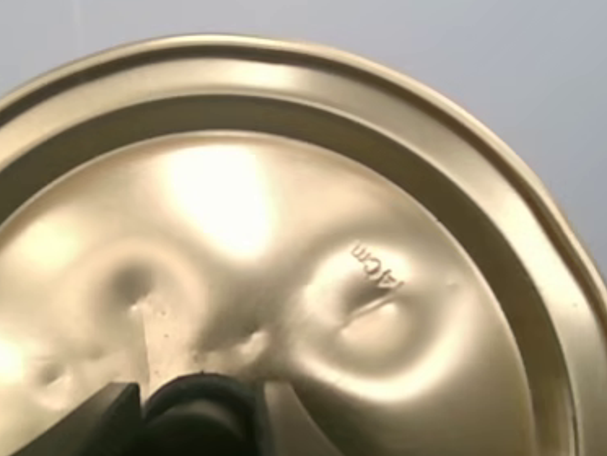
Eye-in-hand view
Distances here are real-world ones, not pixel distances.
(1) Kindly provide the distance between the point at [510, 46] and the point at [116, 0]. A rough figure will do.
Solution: 19 cm
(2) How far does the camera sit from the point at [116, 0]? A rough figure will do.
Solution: 31 cm
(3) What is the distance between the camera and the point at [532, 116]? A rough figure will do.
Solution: 29 cm
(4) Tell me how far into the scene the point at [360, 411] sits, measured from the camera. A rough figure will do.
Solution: 14 cm
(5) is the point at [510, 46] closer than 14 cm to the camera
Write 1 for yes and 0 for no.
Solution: 0
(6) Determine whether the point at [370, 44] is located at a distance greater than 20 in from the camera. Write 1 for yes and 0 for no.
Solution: 0
